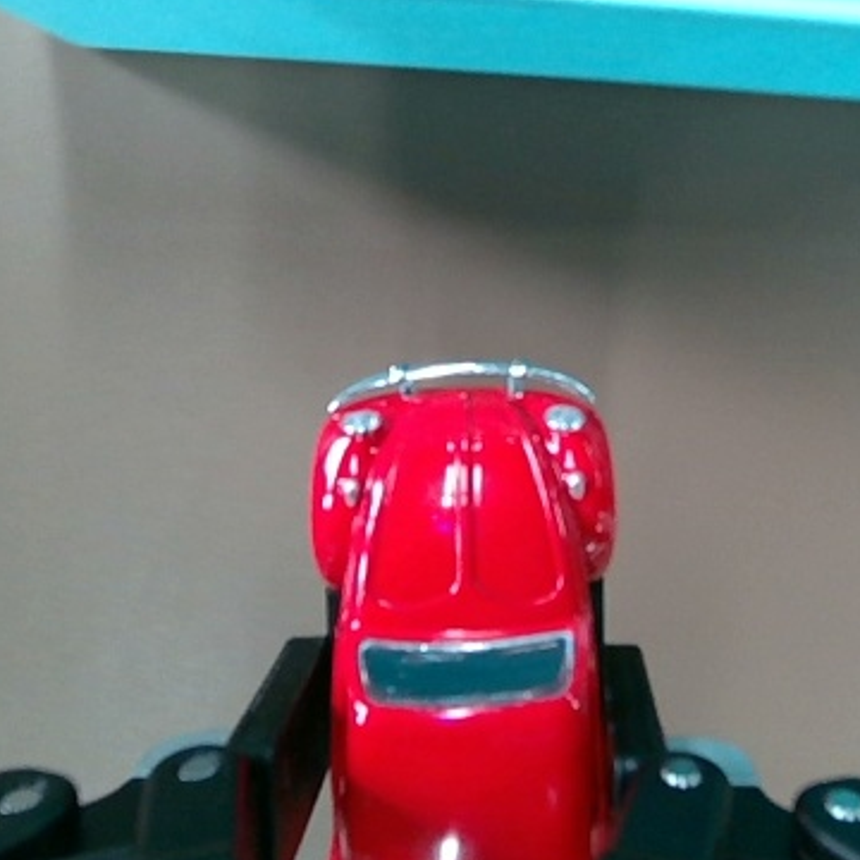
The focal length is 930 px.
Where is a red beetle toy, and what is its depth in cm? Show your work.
Pixel: (462, 478)
Edges: (335, 645), (596, 645)
Size in the image = 596 - 335 = 261 px
Physical size ≈ 3.7 cm
Distance = focal length × physical size / size in the image = 930 × 3.7 / 261 = 13.2 cm
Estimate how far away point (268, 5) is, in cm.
16.9
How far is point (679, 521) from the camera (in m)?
0.269
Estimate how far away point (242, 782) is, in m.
0.115
